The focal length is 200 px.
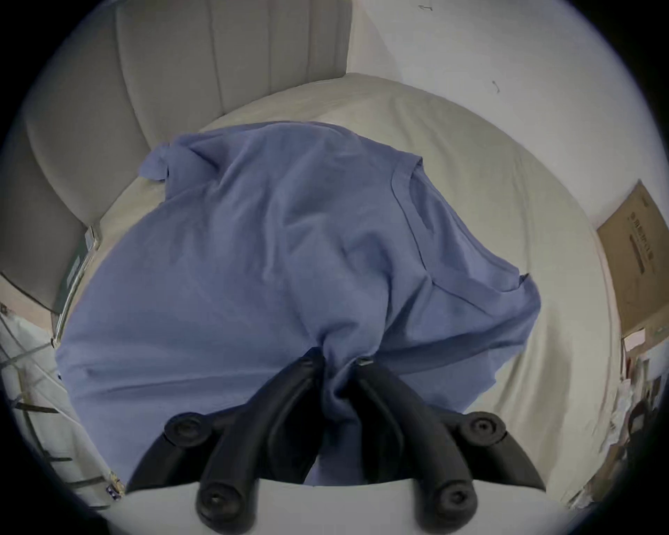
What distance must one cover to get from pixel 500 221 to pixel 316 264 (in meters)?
0.23

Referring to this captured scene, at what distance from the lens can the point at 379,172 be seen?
0.17m

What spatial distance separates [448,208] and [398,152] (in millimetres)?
88

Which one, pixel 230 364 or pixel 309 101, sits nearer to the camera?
pixel 230 364

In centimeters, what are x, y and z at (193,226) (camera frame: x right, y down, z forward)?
(-11.9, -3.5, 13.8)

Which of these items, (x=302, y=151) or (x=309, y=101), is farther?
(x=309, y=101)

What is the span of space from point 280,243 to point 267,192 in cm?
4.9

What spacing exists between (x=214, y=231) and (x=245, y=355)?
0.319 feet

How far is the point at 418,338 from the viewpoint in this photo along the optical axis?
117 millimetres

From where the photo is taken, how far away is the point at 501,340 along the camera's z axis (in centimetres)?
11.7

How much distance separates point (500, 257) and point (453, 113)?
0.52m

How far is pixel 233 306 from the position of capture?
119 millimetres

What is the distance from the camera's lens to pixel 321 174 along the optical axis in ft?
0.50

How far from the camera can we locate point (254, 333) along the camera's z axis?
0.11 metres

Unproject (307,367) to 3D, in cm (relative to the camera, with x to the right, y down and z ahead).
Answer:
(-1.2, 4.4, 8.0)

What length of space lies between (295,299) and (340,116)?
30.0 cm

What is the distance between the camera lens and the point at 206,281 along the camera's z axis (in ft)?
0.40

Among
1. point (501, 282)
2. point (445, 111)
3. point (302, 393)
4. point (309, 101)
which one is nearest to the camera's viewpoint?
point (302, 393)

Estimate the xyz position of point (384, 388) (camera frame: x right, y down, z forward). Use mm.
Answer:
(19, 46, 66)

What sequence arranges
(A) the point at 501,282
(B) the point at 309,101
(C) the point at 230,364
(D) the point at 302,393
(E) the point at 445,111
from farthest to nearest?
(E) the point at 445,111 > (B) the point at 309,101 > (A) the point at 501,282 > (C) the point at 230,364 > (D) the point at 302,393

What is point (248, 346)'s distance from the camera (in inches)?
4.30

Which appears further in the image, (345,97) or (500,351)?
(345,97)

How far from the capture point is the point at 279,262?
12.8 centimetres
